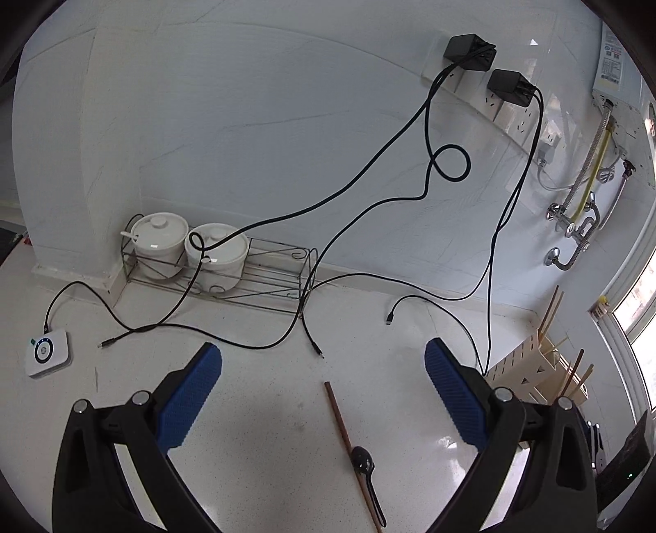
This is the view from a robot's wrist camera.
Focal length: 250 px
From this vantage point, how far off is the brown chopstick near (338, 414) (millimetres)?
Depth: 300 millimetres.
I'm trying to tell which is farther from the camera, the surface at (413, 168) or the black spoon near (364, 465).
My answer is the surface at (413, 168).
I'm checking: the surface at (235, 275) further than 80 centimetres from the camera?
No.
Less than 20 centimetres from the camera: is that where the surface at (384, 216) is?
No.
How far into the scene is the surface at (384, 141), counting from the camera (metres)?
It's roughly 0.327 metres from the lens.
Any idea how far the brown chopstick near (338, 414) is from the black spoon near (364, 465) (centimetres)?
It's about 8.1 centimetres.
